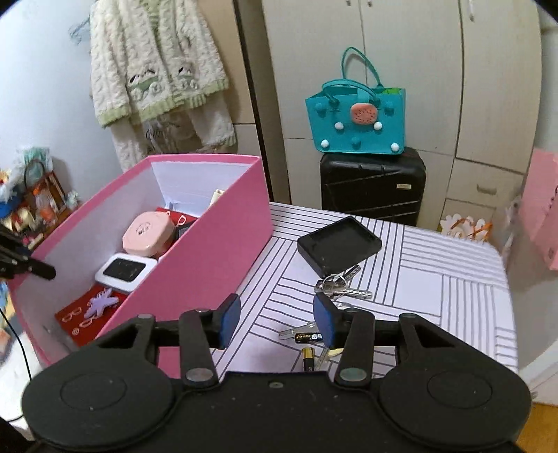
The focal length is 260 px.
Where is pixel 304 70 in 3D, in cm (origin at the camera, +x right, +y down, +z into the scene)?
(10.9, -63.4, 80.5)

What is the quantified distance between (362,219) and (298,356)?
8.60 inches

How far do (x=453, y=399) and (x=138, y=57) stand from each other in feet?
3.604

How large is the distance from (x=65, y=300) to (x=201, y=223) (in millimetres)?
246

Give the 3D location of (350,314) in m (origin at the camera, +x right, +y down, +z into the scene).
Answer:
(0.029, 0.028, 0.095)

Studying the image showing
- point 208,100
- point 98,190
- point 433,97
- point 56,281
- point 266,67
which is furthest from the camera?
point 98,190

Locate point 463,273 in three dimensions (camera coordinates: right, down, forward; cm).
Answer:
(23.2, 3.8, 25.8)

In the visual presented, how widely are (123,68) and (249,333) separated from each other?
38.38 inches

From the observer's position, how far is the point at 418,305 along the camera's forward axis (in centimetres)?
23.9

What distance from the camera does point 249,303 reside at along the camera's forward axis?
274 millimetres

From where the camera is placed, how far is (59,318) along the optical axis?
0.784 feet

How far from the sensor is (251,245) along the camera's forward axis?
0.302 metres

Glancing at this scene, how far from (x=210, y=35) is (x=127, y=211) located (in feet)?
3.144

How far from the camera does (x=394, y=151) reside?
28.60 inches

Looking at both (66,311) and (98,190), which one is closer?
(66,311)

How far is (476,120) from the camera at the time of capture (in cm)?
64.7

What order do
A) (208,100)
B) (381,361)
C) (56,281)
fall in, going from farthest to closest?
1. (208,100)
2. (56,281)
3. (381,361)

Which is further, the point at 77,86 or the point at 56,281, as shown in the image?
the point at 77,86

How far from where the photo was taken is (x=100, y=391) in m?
0.043

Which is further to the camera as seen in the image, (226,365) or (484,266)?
(484,266)

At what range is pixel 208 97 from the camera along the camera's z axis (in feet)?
3.382

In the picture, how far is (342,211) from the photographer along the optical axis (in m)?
0.885
